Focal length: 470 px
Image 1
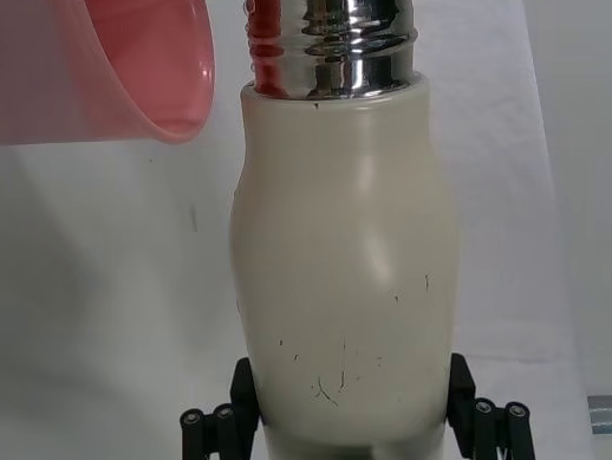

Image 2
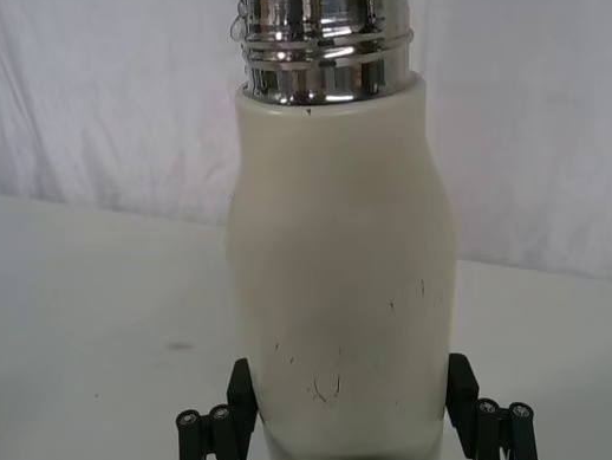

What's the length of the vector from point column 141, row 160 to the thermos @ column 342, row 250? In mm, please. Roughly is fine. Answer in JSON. {"estimate_mm": 524}
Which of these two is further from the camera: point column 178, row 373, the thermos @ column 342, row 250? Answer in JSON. {"estimate": "point column 178, row 373"}
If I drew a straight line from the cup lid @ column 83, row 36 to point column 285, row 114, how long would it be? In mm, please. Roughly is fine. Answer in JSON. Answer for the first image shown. {"estimate_mm": 44}
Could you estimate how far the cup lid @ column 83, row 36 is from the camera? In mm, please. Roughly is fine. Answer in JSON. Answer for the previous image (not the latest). {"estimate_mm": 88}
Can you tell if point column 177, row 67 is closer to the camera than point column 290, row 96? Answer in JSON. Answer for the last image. {"estimate": false}
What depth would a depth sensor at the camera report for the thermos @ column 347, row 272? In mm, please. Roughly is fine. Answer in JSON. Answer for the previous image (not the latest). {"estimate_mm": 120}
